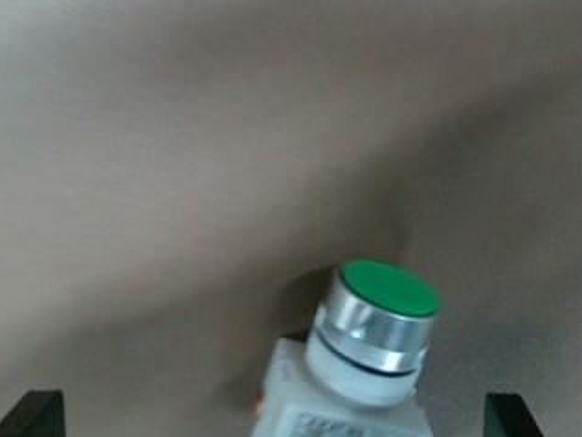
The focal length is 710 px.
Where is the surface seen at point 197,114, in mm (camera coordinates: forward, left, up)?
(167, 22, 25)

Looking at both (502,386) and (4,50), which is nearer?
(4,50)

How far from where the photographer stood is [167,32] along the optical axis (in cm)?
15.8

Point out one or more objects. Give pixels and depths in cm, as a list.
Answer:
- green button [349,417]: 16.8 cm

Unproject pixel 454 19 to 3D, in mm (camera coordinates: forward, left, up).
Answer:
(162, -39, 47)

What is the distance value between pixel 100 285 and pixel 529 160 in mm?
113

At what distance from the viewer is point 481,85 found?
170mm

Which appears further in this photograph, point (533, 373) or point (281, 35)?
point (533, 373)

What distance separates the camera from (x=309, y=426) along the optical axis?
0.17m

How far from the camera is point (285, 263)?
0.18m

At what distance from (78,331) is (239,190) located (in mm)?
56

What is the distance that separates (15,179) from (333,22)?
0.08 meters

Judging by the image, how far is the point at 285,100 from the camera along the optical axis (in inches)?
6.57

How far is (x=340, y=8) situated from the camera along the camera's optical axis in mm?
159

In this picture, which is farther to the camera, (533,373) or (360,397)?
(533,373)

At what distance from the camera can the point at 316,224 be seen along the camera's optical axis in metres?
0.18

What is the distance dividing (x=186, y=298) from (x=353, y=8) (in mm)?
84

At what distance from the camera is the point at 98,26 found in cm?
15.6
